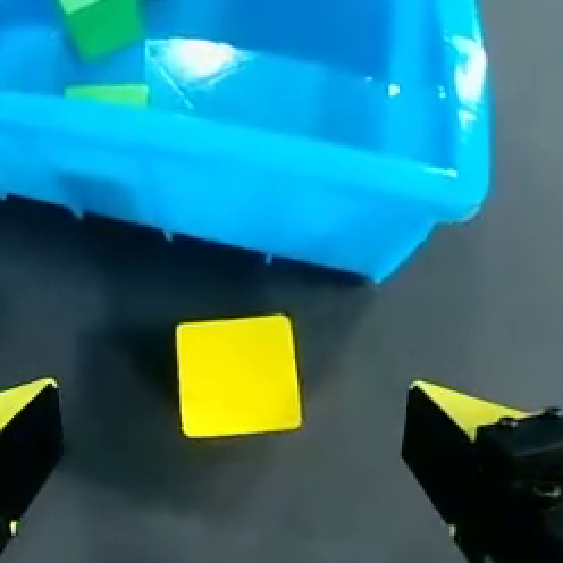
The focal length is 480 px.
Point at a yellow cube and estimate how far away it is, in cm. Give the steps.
Location: (239, 375)
Edges: (178, 381), (298, 371)
Size in the image = sqrt((298 - 178)**2 + (381 - 371)**2) = 120 px
Physical size ~ 3.1 cm
Distance from the camera = focal length * physical size / size in the image = 480 * 3.1 / 120 = 12.4 cm
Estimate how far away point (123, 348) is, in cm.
15.1
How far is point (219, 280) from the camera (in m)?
0.161
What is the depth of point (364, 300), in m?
0.157
